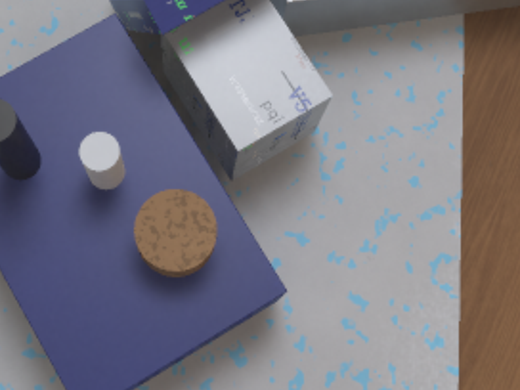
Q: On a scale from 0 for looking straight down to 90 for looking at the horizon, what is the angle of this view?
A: 12°
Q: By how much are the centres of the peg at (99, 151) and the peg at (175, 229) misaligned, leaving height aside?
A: 0.041 m
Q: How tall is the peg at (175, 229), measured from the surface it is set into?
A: 0.021 m
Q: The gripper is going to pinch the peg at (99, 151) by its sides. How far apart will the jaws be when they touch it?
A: 0.016 m
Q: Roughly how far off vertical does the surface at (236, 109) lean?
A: 90°
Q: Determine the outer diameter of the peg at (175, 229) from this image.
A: 0.034 m
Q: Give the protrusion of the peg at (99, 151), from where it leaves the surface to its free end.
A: 0.038 m
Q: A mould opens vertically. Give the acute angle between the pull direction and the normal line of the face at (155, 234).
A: 0°
